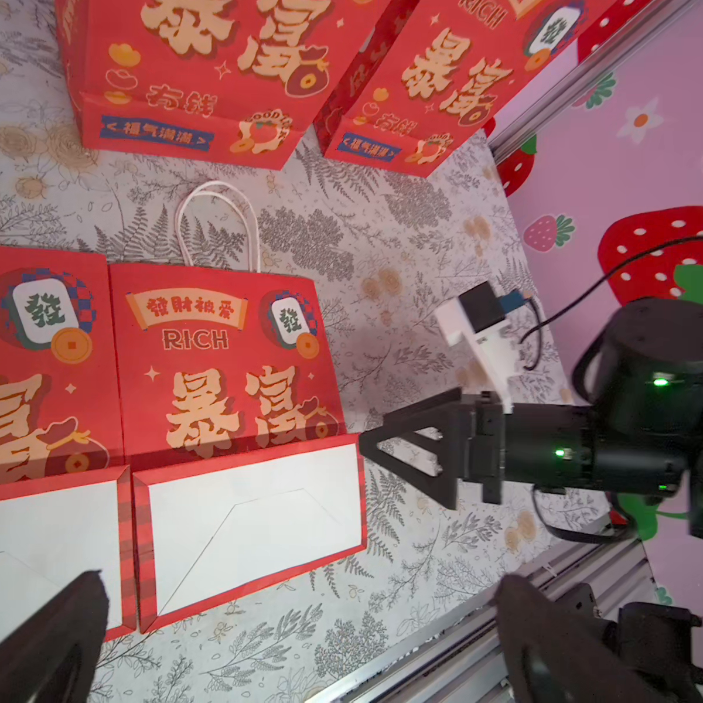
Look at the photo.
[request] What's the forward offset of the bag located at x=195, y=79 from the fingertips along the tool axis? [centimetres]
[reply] The fingertips would draw level with the bag located at x=195, y=79 after a forward move of 32.1 cm.
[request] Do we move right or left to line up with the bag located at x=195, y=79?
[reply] The bag located at x=195, y=79 lies to the gripper's left.
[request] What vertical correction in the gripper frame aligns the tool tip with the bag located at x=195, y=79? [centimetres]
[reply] The up/down move of the end effector in its own frame that lines it up with the bag located at x=195, y=79 is 13.8 cm up.
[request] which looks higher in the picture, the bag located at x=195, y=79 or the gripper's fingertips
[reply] The bag located at x=195, y=79 is higher in the picture.
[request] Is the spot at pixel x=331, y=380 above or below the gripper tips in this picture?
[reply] The spot at pixel x=331, y=380 appears above the gripper tips in the picture.
